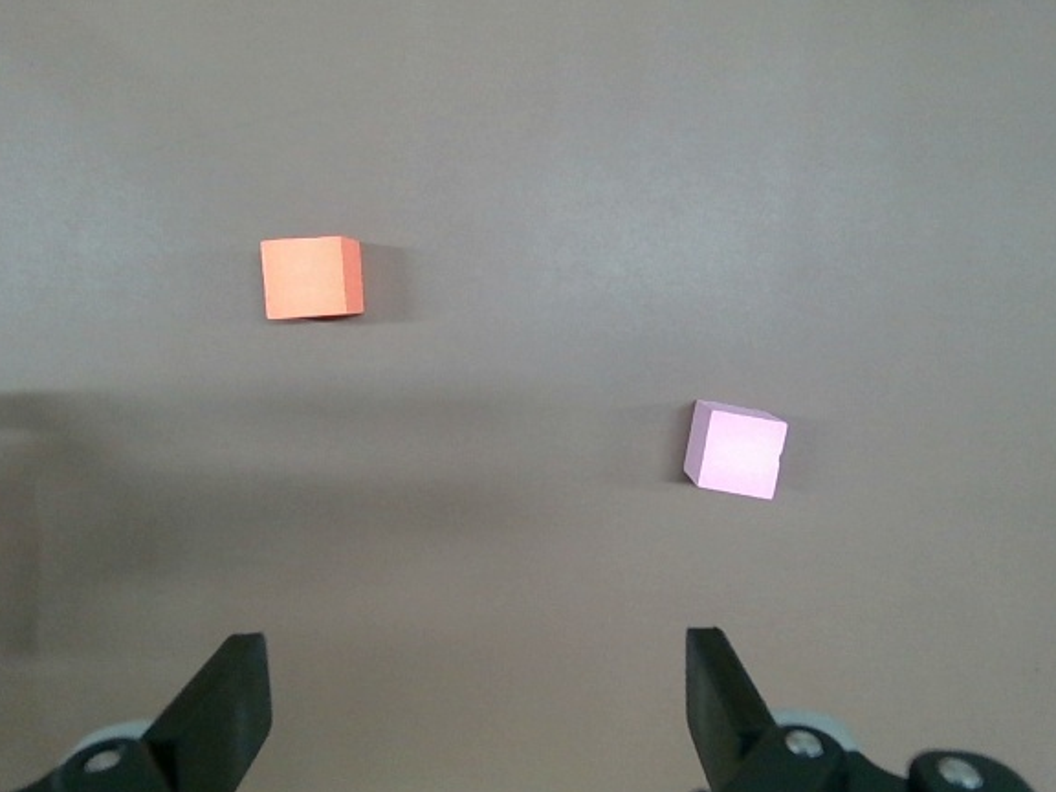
[request] Sweeping your eyes across from the left edge, would the pink block at (736,442) be seen before or after the midpoint?
[reply] after
[request] If the pink block at (736,442) gets towed away from the middle of the image, which side goes first, right or left?
[reply] right
[request] If your eyes travel up the frame, which of the orange block at (312,275) or the pink block at (736,442) is the final one they meet?
[reply] the orange block
[request] Which way, left or right, should you tell someone standing in front of the camera and facing it to turn so the orange block at (312,275) is straight ahead?
[reply] right
